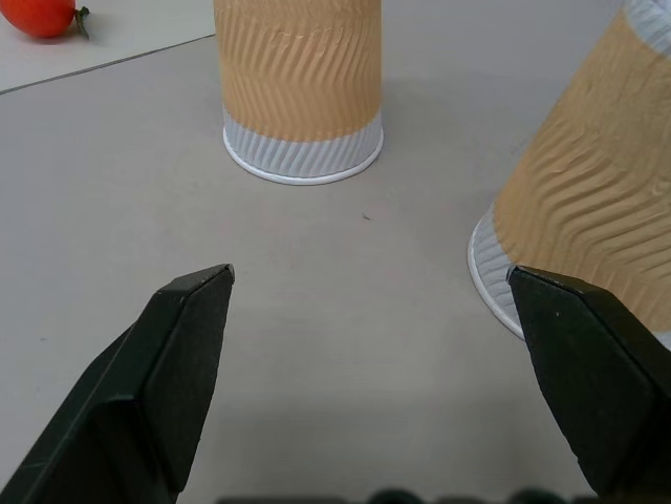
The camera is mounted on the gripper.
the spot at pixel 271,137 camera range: 177 millimetres
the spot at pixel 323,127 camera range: 173 millimetres
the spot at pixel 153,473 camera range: 66 millimetres
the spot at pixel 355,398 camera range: 125 millimetres
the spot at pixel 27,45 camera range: 248 millimetres
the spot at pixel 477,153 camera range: 201 millimetres
